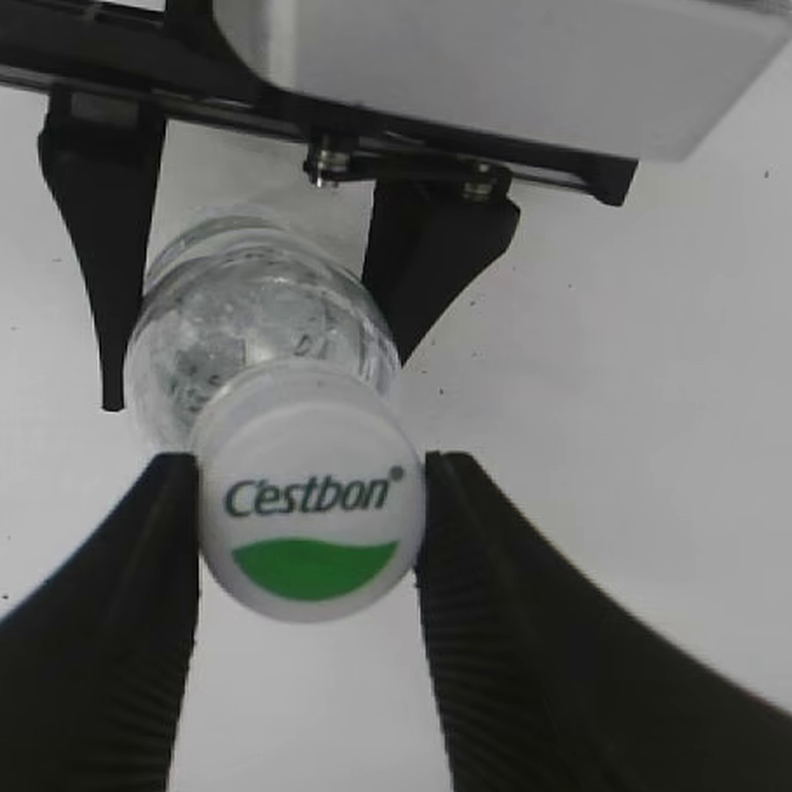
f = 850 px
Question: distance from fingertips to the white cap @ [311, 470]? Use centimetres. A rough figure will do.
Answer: Approximately 2 centimetres.

